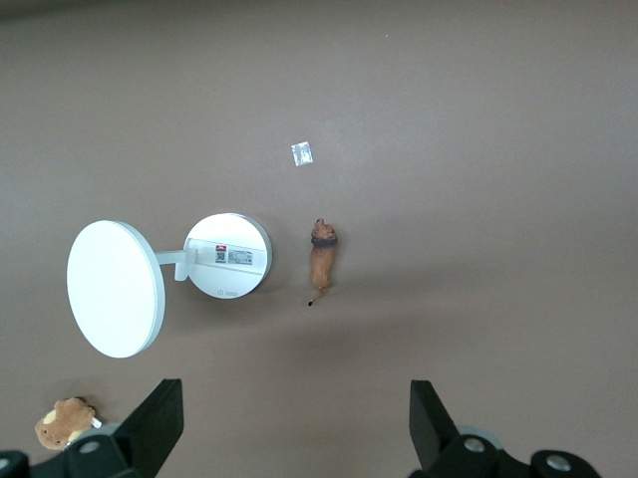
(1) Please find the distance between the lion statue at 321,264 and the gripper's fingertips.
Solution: 34.2 cm
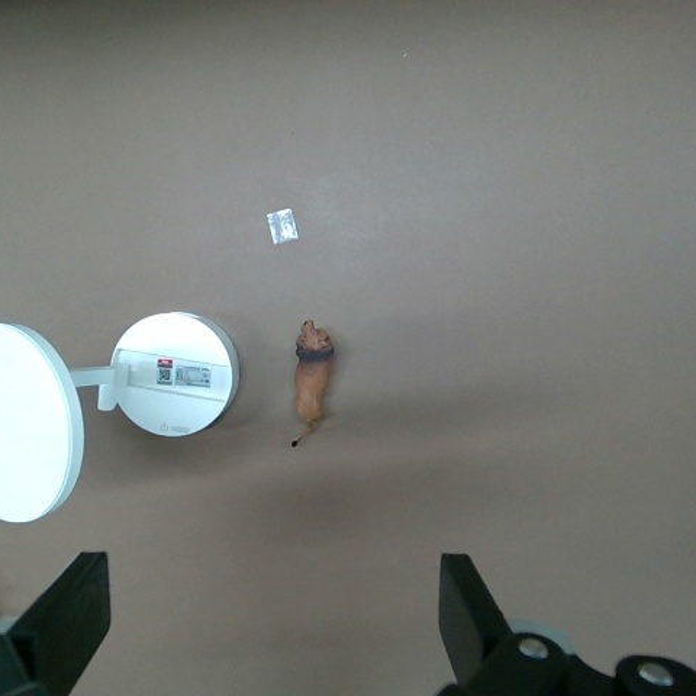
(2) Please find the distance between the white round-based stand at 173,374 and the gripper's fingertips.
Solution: 39.6 cm
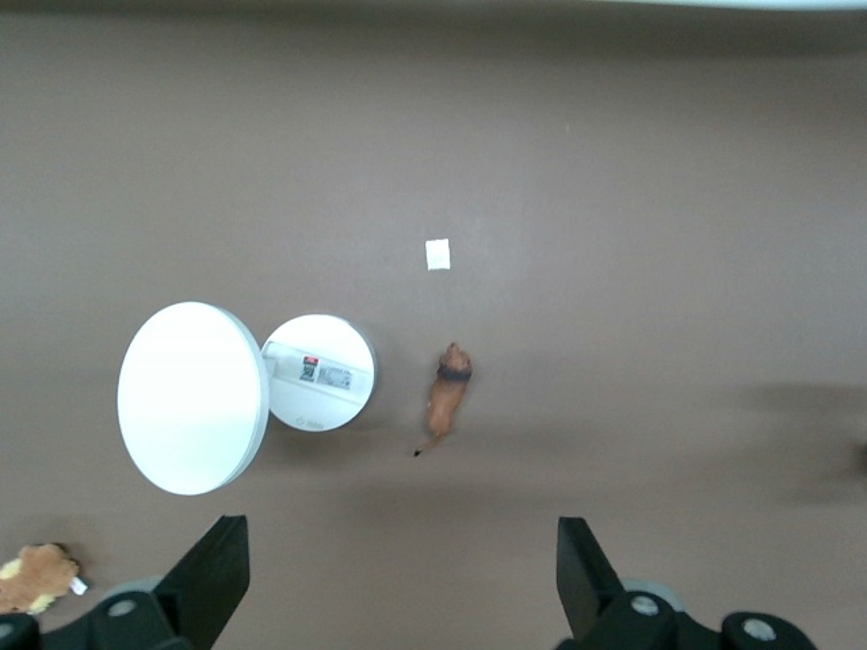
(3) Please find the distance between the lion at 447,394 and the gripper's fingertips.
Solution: 34.5 cm
